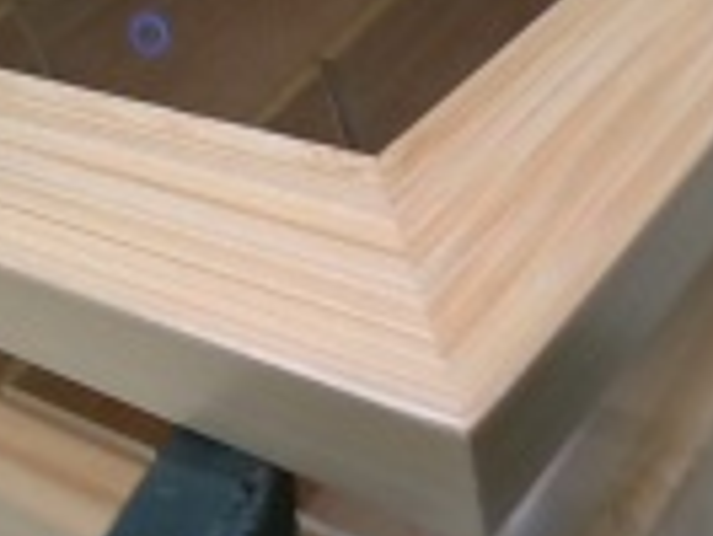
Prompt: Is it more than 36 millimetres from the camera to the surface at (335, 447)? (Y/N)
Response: Y

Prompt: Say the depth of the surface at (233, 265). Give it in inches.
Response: approximately 3.3 inches

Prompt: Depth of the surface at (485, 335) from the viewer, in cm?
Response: approximately 7.4 centimetres

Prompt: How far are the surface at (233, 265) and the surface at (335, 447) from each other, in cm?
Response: approximately 1.5 centimetres

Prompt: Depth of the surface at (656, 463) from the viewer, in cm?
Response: approximately 9.3 centimetres

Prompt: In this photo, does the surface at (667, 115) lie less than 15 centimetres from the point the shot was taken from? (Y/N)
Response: Y

